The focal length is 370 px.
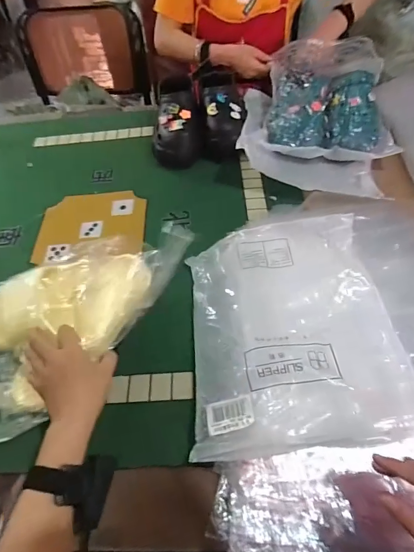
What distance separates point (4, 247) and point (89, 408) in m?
0.428

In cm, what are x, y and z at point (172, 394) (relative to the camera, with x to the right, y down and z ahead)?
(-4.7, 16.5, 50.6)

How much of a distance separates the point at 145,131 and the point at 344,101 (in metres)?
0.443

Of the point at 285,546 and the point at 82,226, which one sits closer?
the point at 285,546

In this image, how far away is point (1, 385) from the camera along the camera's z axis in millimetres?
524

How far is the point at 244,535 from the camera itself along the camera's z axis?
0.402m

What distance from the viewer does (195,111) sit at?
771 mm

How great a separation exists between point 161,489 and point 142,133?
0.752 m

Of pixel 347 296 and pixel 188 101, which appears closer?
pixel 347 296

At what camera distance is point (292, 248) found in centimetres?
56.0

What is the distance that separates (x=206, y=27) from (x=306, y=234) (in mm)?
670

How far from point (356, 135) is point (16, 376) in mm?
727

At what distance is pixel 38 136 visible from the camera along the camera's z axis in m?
0.927

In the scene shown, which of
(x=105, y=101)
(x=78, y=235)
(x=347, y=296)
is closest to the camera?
(x=347, y=296)

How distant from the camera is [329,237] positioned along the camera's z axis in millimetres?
556

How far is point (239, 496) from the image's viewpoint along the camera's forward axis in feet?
1.367

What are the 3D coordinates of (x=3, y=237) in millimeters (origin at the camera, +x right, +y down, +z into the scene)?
(-395, -76, 710)

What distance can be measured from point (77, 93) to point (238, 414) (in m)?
1.256

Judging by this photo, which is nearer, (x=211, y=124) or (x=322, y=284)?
(x=322, y=284)

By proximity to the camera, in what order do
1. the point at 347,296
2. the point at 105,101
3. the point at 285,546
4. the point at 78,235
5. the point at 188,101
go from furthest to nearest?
the point at 105,101, the point at 188,101, the point at 78,235, the point at 347,296, the point at 285,546

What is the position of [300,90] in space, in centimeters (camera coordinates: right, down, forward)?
(19.5, -38.8, 77.5)

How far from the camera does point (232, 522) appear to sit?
0.408 meters

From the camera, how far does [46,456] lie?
38.0 centimetres
